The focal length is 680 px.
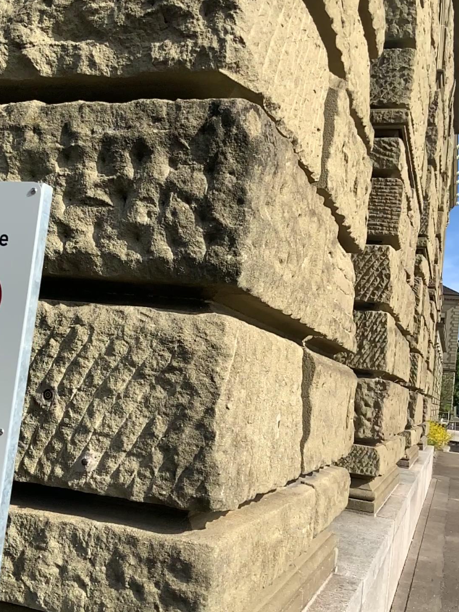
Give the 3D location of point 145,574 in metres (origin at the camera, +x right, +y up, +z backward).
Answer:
(-0.18, -0.59, -1.46)

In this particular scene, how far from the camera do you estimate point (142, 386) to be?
60.9 inches

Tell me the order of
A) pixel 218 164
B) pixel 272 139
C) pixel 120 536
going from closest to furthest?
pixel 120 536 → pixel 218 164 → pixel 272 139

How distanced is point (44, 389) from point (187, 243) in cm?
49

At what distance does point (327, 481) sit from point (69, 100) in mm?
1751

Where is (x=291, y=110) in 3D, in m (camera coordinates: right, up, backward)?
(0.19, 0.58, -2.05)

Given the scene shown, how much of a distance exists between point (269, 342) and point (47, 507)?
73 cm

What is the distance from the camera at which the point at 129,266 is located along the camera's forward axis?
159 centimetres

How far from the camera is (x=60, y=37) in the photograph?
1.78 m

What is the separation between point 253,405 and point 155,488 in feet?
1.25

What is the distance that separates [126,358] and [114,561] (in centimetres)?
45

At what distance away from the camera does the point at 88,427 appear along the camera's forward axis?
1570 mm

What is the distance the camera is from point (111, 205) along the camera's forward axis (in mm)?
1637

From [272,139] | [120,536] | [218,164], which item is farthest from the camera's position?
[272,139]

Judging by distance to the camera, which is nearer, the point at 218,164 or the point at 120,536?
the point at 120,536

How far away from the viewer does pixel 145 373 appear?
1.55m

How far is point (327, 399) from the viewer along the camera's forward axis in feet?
9.14

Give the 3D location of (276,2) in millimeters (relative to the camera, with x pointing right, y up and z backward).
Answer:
(128, 833, -1898)

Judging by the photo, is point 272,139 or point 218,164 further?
point 272,139

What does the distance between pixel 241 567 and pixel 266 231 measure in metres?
0.90

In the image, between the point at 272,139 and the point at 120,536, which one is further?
the point at 272,139

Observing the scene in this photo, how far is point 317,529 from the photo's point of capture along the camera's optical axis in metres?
2.61

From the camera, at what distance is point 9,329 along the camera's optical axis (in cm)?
148
